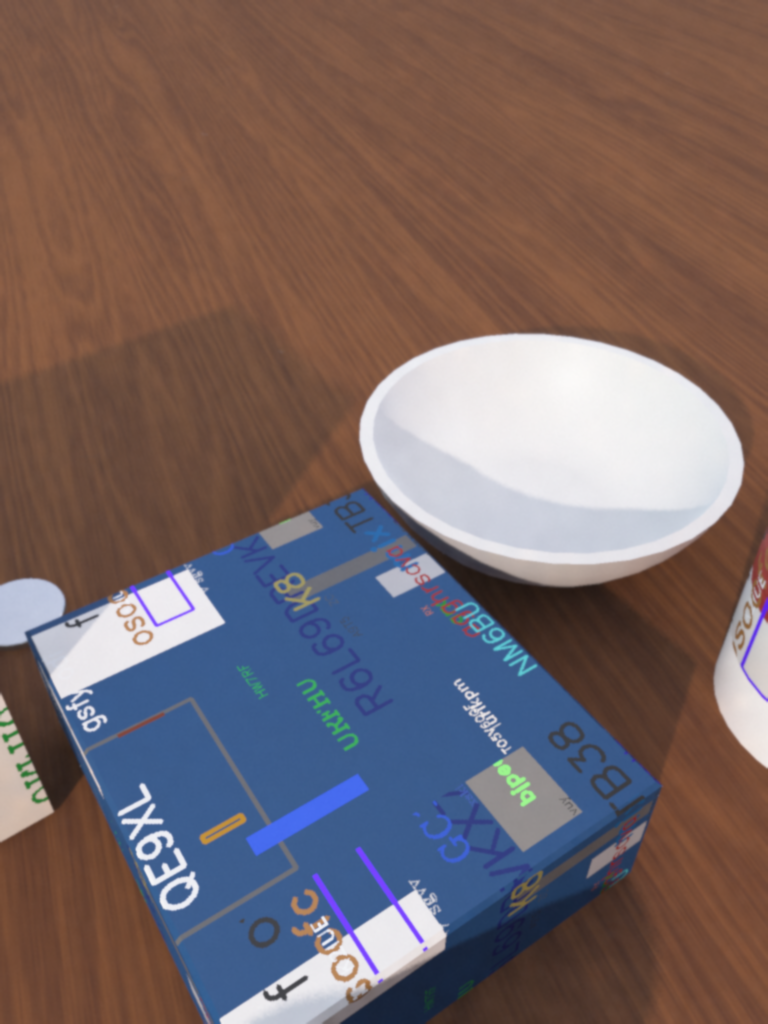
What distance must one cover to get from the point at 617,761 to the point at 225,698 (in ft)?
0.21

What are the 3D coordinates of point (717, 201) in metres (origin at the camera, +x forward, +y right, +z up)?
(0.376, 0.137, 0.127)

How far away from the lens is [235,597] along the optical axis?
0.558 feet

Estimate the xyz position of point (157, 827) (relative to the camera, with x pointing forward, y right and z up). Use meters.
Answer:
(0.135, -0.034, -0.047)

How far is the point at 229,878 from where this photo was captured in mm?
130

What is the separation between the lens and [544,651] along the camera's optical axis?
7.79 inches

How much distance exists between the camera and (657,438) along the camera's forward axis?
0.23 meters

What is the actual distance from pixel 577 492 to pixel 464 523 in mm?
32

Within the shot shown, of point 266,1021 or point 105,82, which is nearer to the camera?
point 266,1021

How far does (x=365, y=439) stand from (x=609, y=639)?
71 mm

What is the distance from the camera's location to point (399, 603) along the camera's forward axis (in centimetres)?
16.9

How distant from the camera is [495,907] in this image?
129 mm

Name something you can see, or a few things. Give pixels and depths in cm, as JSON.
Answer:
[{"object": "box", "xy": [337, 772], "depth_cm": 14.2}]

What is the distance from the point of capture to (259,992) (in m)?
0.12

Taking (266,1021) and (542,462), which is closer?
(266,1021)

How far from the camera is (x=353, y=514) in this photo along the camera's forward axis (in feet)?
0.61

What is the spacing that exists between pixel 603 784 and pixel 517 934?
0.03 metres

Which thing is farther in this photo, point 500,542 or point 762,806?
point 500,542
